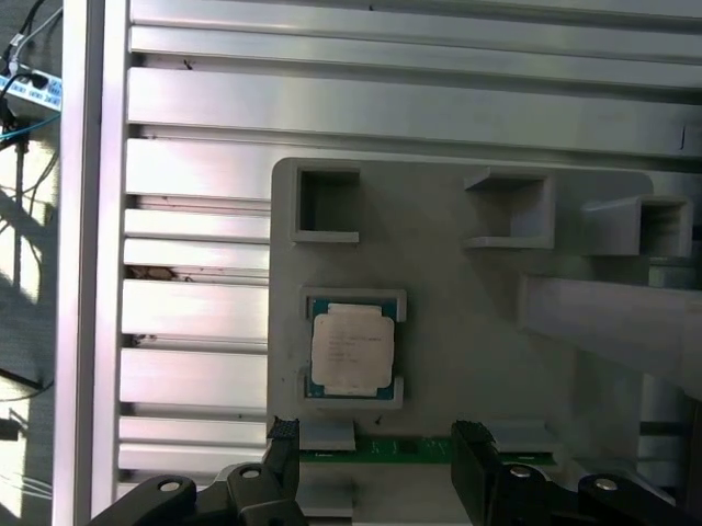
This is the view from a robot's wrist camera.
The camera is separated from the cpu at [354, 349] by 9.0 inches.
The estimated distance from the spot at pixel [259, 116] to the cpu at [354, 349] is 5.5 inches.
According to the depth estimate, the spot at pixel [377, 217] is 9.5 inches from the camera.
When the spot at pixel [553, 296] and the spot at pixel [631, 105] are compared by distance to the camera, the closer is the spot at pixel [553, 296].
